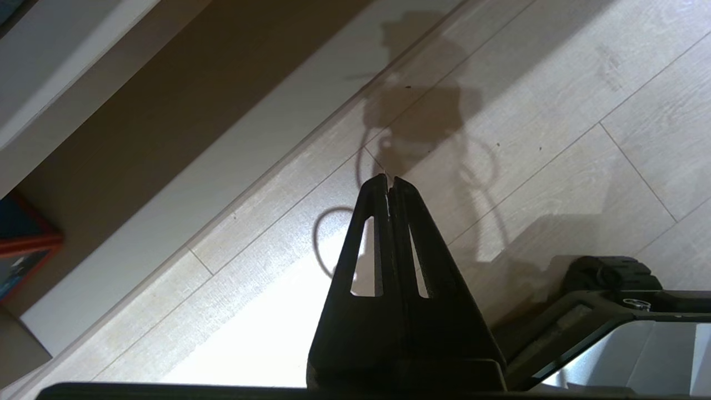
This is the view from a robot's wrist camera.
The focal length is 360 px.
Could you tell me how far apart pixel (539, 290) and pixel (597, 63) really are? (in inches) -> Around 13.6 inches, point to point.
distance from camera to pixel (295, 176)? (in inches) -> Close to 21.4 inches.
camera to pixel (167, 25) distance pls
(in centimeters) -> 12.2 centimeters or so.
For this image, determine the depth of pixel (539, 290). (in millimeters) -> The depth is 553 millimeters.
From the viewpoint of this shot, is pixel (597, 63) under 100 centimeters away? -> Yes.
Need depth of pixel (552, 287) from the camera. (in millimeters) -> It's 552 millimeters away.
